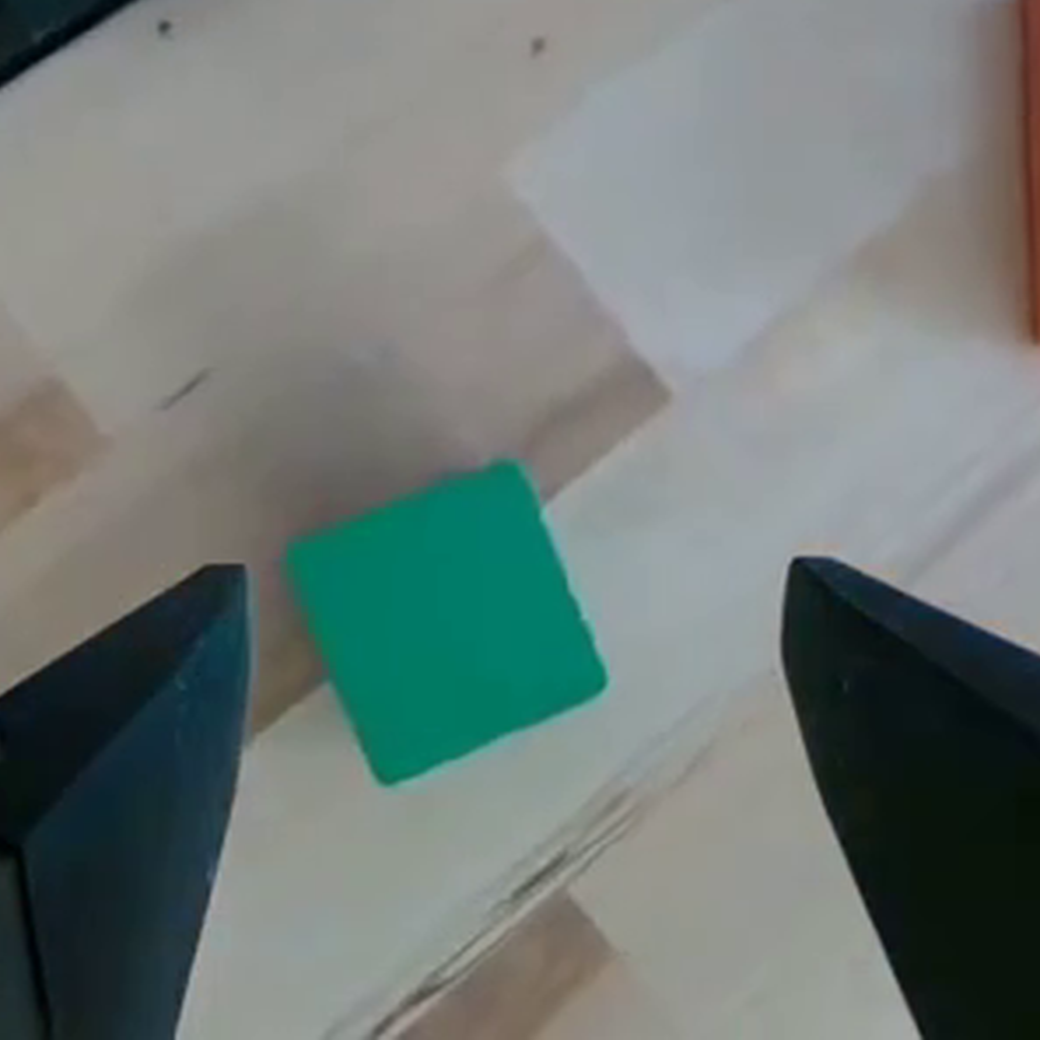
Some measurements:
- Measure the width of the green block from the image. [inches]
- Around 1.2 in, I'd say.
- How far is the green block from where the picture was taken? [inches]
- Close to 5.2 in.
